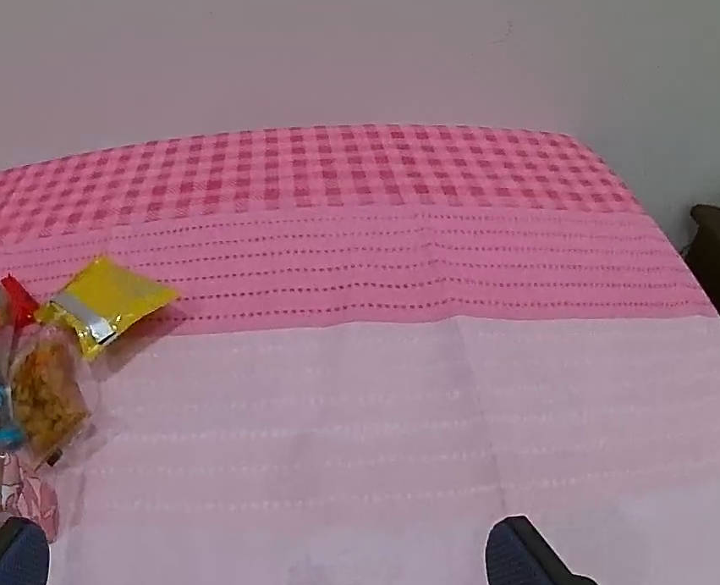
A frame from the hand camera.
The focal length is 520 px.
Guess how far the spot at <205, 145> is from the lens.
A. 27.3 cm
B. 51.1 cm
B.
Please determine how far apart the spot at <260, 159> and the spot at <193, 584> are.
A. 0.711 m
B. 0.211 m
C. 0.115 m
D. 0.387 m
D.
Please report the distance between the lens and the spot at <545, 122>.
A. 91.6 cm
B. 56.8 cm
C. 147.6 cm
B.
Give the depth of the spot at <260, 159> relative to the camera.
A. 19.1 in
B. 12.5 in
A.
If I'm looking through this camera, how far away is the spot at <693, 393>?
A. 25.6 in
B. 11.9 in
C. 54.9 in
B.
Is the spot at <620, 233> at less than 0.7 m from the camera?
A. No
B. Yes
B.
